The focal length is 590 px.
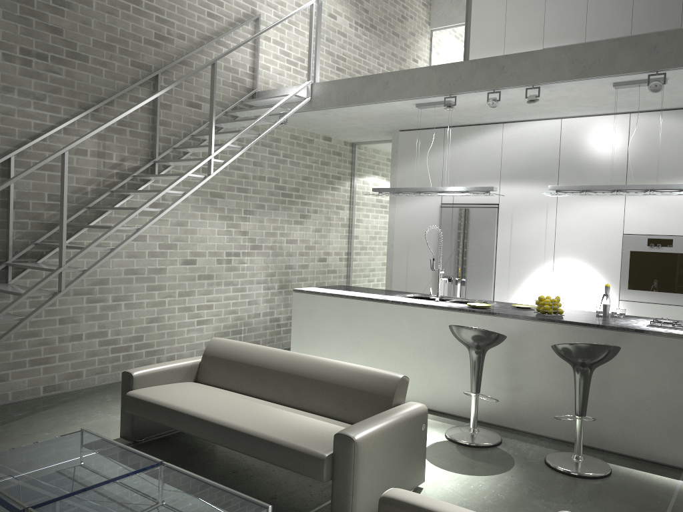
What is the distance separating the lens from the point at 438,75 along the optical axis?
5821mm

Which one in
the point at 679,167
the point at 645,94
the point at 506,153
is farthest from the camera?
the point at 506,153

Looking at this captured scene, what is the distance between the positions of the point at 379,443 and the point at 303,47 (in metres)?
6.15

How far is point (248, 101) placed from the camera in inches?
275

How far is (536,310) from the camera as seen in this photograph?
5.17m

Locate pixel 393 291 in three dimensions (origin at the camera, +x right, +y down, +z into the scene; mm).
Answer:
(582, 396, 6571)

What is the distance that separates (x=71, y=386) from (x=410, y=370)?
3210mm

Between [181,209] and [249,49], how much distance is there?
2220 millimetres

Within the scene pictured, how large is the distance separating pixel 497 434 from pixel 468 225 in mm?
3053

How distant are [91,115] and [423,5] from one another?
7002 millimetres

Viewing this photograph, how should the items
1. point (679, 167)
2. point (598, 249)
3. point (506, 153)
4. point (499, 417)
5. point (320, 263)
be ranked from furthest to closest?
point (320, 263), point (506, 153), point (598, 249), point (679, 167), point (499, 417)

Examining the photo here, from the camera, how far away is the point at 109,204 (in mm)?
5802

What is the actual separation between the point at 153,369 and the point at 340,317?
2166mm

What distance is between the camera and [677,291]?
19.4 ft

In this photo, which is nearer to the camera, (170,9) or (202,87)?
(170,9)

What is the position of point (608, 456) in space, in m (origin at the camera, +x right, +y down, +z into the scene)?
(2.02, 1.52, 4.48)

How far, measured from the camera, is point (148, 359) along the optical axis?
627 cm

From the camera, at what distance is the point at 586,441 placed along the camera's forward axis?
4.64 meters

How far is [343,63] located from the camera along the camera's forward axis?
8.74 meters

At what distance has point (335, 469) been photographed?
317 centimetres

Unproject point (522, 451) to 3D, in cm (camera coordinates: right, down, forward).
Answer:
(138, 149, 451)

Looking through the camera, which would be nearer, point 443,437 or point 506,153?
point 443,437

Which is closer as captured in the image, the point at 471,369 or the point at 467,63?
the point at 471,369
